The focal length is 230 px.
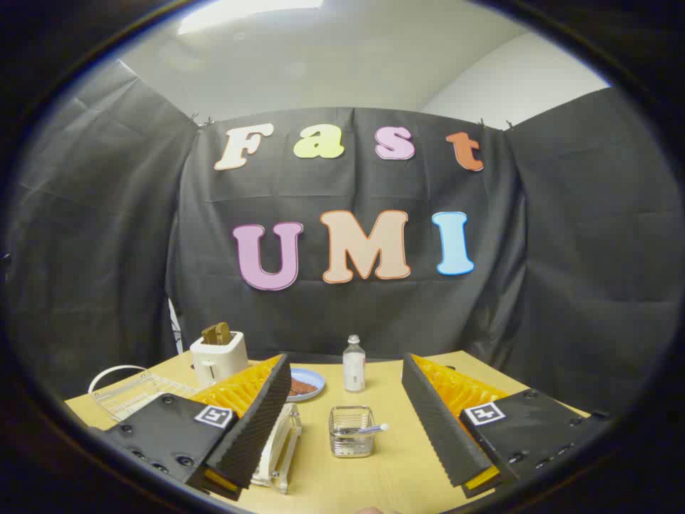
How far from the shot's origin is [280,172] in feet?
3.19

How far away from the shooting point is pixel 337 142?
0.99 meters

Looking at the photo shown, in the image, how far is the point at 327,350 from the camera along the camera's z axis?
0.87 m

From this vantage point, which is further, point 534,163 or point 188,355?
point 534,163

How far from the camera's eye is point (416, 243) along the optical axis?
3.036 feet

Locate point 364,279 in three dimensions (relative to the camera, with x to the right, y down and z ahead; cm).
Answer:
(8.5, 10.1, 90.7)

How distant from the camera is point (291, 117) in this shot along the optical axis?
102.2cm

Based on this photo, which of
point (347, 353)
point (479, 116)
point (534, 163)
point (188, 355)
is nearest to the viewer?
point (347, 353)

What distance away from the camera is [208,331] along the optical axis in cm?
53.8

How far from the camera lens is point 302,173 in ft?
3.18

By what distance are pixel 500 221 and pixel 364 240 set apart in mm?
654

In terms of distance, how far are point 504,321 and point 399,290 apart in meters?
0.54

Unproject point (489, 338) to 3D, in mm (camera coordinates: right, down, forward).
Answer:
(662, 417, 838)

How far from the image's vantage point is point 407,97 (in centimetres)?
181.7

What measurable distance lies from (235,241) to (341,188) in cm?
52.3

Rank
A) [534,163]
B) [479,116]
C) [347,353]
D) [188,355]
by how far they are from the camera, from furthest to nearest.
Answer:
[479,116]
[534,163]
[188,355]
[347,353]

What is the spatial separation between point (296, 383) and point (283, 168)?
38.56 inches

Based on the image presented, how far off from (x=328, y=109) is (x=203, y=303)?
1280 millimetres

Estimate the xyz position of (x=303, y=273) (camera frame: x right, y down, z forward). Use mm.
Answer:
(-154, 72, 913)

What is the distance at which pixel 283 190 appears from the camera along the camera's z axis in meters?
0.96

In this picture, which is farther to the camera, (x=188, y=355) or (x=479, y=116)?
(x=479, y=116)

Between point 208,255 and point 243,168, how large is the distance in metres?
0.49

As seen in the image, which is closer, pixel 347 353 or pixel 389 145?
pixel 347 353
